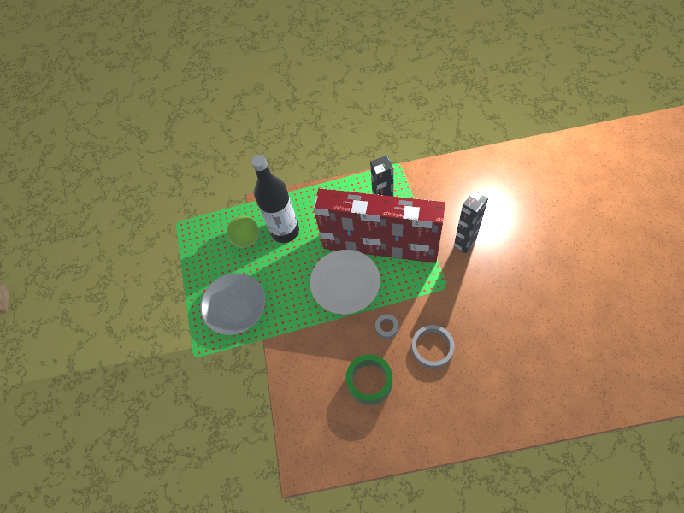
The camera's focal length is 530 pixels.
Which has the lower depth value, the plate at (344, 281) or the point at (638, 103)? Answer: the plate at (344, 281)
the point at (230, 283) or the point at (365, 450) nearer to camera Answer: It's the point at (365, 450).
Given 0.8 m, is the box at (470, 221) nearer the camera than that? Answer: Nope
